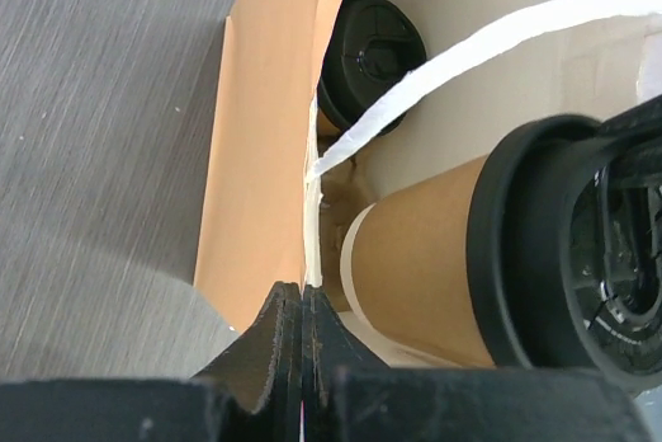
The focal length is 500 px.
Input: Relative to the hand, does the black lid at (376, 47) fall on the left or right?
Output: Pretty sure it's right.
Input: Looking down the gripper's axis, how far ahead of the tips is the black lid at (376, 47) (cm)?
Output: Roughly 19.1 centimeters ahead of the tips.
